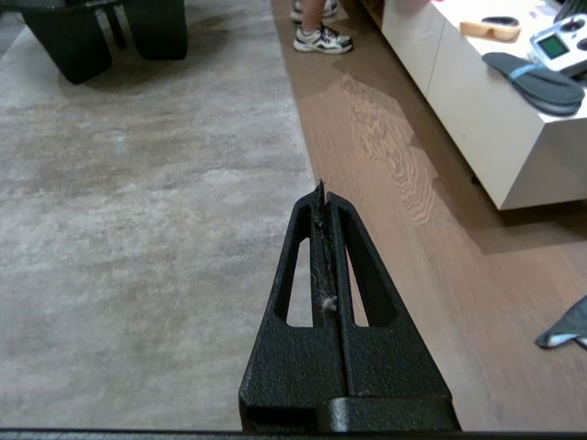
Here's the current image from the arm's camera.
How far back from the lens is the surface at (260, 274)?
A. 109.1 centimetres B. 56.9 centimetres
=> A
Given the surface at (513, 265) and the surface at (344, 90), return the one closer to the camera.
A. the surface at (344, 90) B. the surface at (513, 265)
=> B
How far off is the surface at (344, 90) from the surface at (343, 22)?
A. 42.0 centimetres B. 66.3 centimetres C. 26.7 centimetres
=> B
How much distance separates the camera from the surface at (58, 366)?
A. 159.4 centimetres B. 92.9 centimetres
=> B
